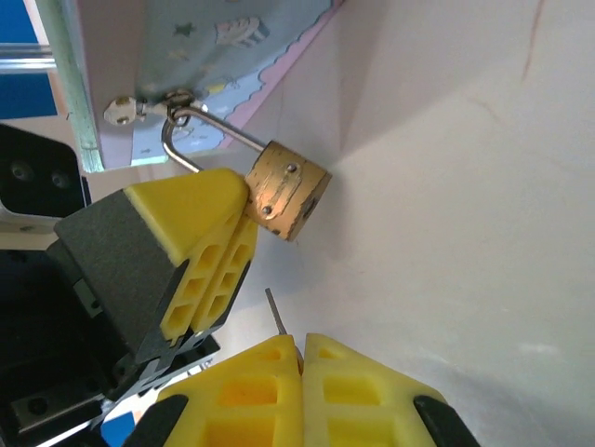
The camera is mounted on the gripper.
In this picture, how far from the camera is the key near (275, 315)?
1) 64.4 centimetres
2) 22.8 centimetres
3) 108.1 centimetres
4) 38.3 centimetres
2
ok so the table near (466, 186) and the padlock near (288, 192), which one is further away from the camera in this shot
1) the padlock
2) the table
1
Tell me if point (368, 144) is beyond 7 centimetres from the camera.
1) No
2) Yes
2
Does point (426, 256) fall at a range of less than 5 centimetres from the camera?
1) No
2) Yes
1
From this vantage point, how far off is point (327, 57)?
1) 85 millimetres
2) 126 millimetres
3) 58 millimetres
2
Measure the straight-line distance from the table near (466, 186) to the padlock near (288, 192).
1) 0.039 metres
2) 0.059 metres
2
